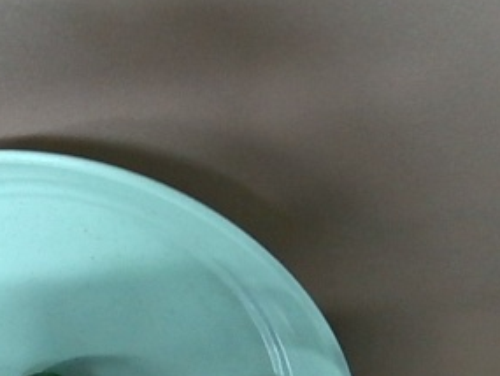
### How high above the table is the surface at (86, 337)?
Its height is 0 millimeters.

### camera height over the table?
The camera is at 190 millimeters.

